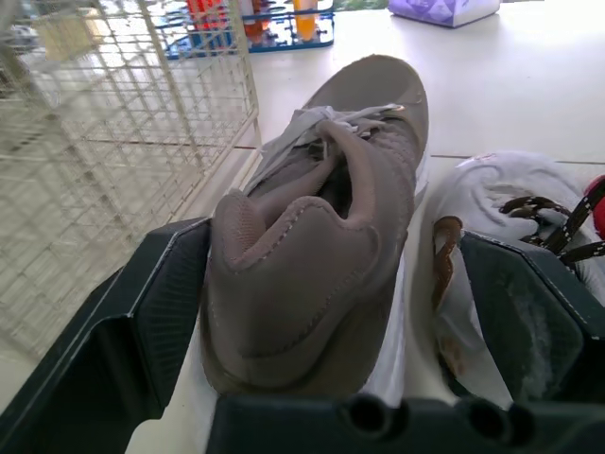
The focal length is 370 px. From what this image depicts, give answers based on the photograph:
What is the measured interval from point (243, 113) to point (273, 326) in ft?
0.828

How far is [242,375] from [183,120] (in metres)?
0.183

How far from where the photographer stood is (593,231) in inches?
5.97

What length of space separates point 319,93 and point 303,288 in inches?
5.37

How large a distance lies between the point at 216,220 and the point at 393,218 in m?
0.048

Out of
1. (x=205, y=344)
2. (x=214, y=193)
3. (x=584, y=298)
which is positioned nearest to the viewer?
(x=584, y=298)

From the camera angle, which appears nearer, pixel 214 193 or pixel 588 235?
pixel 588 235

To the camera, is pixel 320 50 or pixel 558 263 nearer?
pixel 558 263

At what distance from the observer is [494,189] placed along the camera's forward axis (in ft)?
0.584

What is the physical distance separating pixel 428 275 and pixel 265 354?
0.115 meters

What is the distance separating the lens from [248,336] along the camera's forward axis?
78 millimetres

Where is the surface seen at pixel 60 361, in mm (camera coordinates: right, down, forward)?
(-35, 20, 55)

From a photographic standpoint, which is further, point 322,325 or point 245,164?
point 245,164

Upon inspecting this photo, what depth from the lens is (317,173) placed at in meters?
0.120

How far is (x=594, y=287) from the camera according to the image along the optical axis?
0.138 m

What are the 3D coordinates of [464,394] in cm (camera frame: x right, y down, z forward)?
(6.0, 6.2, 13.3)

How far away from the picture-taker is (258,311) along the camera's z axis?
0.250 ft

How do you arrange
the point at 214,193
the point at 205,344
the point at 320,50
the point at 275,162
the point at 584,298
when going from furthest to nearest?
1. the point at 320,50
2. the point at 214,193
3. the point at 275,162
4. the point at 205,344
5. the point at 584,298

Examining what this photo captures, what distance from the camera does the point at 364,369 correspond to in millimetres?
90

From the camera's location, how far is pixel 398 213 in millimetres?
108

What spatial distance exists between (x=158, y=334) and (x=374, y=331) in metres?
0.051

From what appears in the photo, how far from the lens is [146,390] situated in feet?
0.218

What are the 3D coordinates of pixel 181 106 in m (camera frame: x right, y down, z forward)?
(-0.068, -0.068, 0.218)
